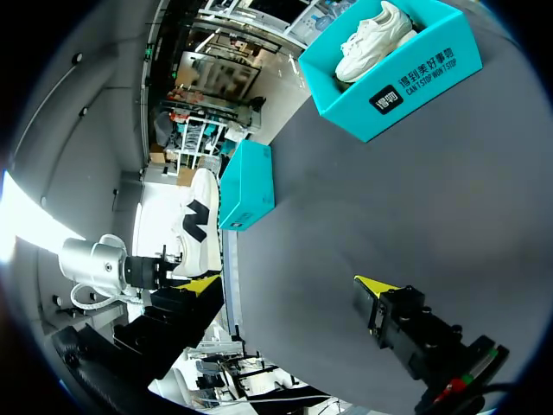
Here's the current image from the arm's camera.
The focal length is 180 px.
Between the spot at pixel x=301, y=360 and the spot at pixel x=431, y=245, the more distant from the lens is the spot at pixel x=301, y=360.
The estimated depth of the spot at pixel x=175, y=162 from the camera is 4324 mm.
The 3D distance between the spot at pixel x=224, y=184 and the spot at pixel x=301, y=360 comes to 937 mm.
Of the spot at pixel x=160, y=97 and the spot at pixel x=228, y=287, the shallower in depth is the spot at pixel x=228, y=287.
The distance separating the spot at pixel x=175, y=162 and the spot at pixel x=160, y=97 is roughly 2443 mm.
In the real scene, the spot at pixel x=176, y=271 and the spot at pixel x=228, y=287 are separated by 1054 mm, point to point.
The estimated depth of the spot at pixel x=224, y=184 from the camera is 992 mm.
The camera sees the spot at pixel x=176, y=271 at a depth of 335 mm.
